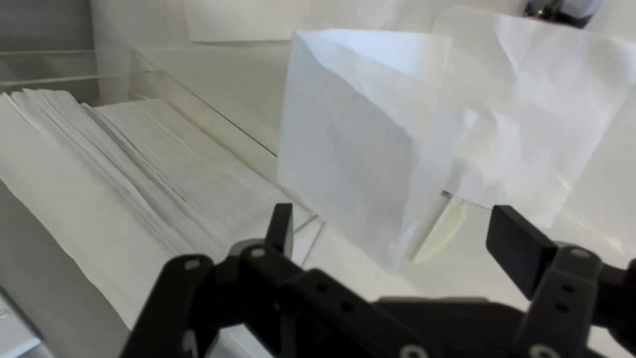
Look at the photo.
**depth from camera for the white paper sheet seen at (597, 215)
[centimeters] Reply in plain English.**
24.3 cm from the camera.

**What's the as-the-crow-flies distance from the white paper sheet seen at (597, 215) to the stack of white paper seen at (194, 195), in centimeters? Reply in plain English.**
Straight line: 30.2 cm.

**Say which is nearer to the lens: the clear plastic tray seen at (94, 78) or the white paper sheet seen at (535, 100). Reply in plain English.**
The nearer one is the white paper sheet.

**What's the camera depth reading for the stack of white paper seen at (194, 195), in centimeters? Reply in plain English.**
It's 31.4 cm away.

